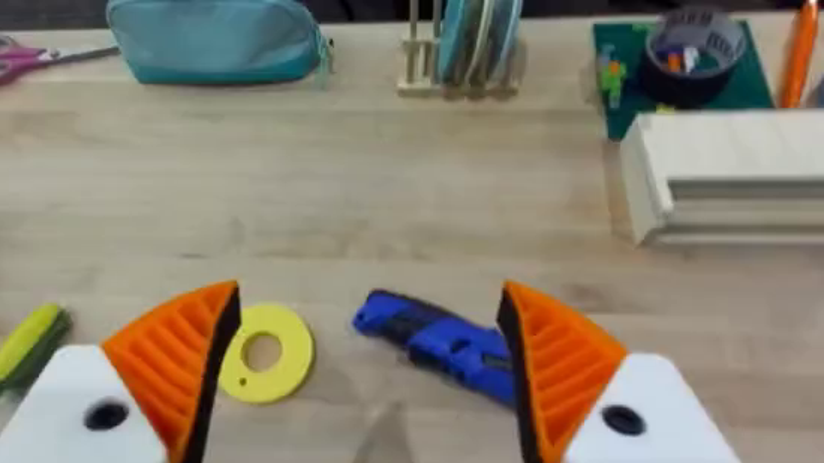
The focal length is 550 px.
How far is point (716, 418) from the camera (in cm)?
43.6
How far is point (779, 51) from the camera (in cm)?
58.8
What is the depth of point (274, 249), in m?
0.54
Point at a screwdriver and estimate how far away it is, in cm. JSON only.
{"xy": [442, 343], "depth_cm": 44.5}
